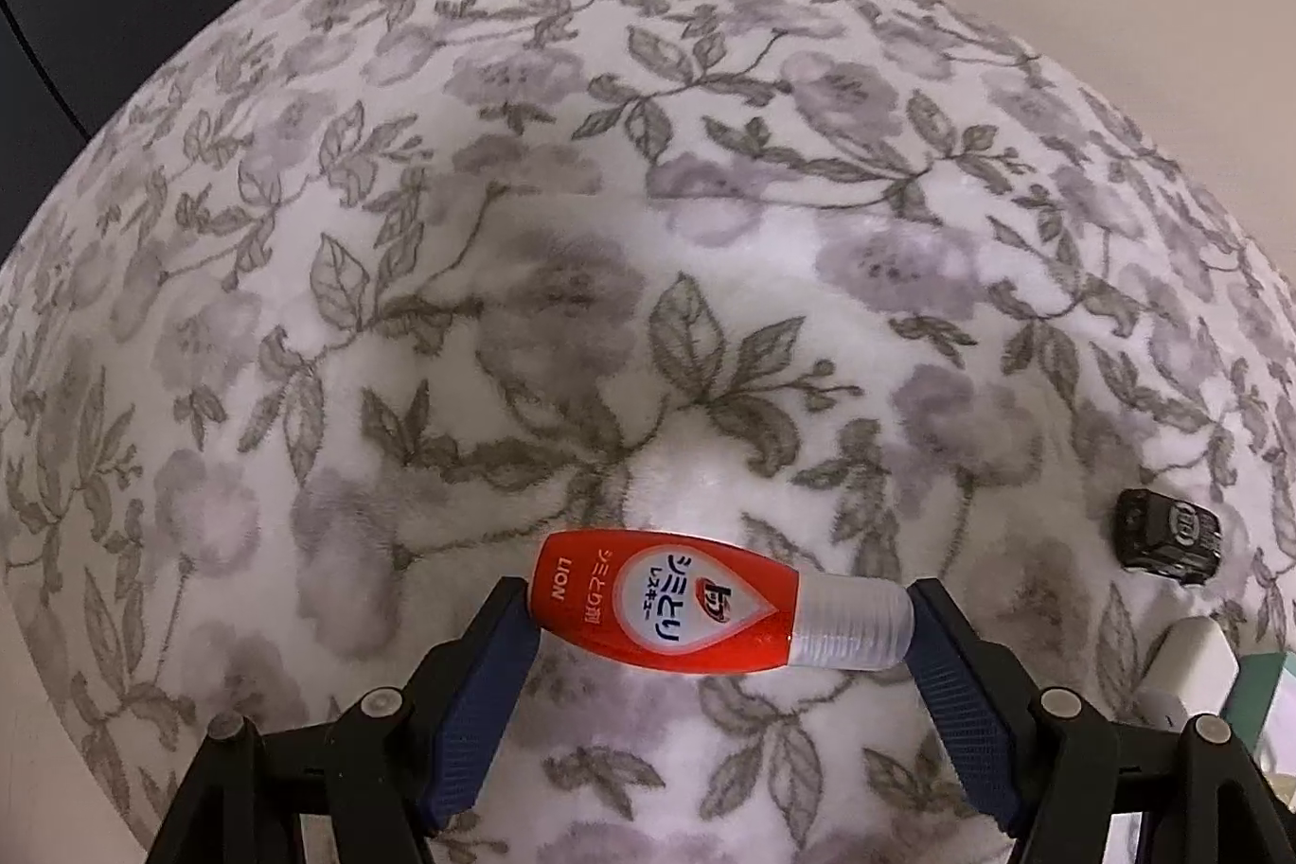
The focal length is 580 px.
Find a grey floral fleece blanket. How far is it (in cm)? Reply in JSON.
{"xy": [557, 204], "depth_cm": 21.1}
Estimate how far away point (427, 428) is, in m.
0.18
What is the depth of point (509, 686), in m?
0.09
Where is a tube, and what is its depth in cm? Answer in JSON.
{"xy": [667, 602], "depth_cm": 9.9}
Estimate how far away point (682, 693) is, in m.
0.16
